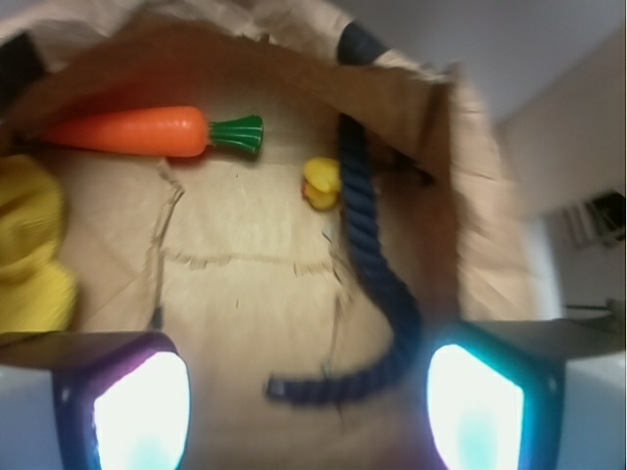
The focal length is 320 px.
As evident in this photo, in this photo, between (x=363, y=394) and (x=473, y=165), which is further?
(x=363, y=394)

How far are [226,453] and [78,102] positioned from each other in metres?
0.20

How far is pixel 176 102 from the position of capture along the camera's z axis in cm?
17.9

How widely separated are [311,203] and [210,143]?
7.2cm

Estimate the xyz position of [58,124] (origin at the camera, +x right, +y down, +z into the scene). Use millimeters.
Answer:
(-134, -64, 171)

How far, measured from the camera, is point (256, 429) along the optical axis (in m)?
0.17

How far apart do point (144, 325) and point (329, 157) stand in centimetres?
14.9

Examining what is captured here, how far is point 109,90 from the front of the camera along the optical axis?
15.9 centimetres

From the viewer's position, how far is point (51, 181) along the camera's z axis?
0.16 m

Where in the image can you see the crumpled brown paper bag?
(480, 245)

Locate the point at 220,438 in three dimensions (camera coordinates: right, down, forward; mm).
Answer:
(-40, 103, 163)

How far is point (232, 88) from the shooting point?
0.18 m

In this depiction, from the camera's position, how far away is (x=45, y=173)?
16.3 cm

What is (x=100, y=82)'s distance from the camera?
0.498ft

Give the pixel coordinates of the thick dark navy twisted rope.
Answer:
(372, 245)

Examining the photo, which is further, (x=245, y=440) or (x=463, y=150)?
(x=245, y=440)

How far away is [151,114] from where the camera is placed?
0.581 feet

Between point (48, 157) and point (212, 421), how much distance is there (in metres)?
0.18

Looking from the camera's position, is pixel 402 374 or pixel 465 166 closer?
pixel 465 166
